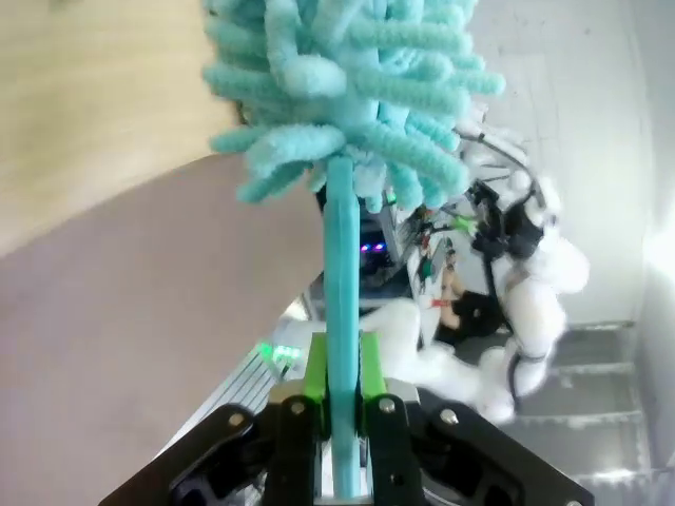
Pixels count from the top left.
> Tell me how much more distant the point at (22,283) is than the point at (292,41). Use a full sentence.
How much farther the point at (22,283) is than the point at (292,41) from the camera: 11.5 inches.
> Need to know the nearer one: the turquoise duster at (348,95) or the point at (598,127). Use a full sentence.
In this photo, of the turquoise duster at (348,95) and the point at (598,127), the one closer to the camera is the turquoise duster at (348,95).
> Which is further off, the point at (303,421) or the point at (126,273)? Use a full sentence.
Between the point at (126,273) and the point at (303,421), the one that lies farther from the camera is the point at (126,273).
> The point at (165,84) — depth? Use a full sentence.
The point at (165,84) lies at roughly 16.7 inches from the camera.
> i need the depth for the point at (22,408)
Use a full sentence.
The camera sees the point at (22,408) at a depth of 14.0 inches.
